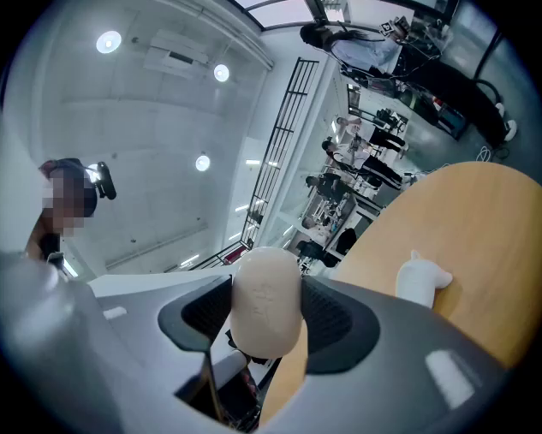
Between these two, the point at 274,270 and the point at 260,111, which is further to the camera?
the point at 260,111

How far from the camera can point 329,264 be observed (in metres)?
2.088

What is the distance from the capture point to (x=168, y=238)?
14.056ft

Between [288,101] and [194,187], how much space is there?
4077 mm

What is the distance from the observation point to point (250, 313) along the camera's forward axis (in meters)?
0.077

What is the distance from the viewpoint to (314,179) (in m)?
2.528

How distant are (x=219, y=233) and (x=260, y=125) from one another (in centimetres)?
497.6

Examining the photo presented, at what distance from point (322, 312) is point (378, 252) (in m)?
0.501

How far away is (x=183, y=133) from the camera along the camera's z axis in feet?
9.624

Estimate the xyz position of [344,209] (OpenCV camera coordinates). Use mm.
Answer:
(1037, -106, 1683)

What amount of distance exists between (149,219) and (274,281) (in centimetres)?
526.6

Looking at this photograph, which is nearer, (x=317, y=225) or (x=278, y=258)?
(x=278, y=258)

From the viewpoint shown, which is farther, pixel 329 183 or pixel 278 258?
pixel 329 183

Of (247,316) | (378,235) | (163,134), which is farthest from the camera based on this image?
(163,134)

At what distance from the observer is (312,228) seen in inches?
84.12

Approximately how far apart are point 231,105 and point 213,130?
1.001 meters

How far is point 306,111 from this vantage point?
105.17 inches

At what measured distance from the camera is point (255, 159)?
458.3cm

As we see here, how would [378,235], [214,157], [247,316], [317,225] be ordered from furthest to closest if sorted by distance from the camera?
[214,157] > [317,225] > [378,235] > [247,316]

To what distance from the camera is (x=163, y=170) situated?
10.144 feet

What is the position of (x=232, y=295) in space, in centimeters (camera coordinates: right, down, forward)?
(-2.9, 5.9, 8.6)

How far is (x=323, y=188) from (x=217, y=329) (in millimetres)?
2574

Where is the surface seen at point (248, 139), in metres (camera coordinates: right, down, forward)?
(-0.801, -2.819, 4.221)
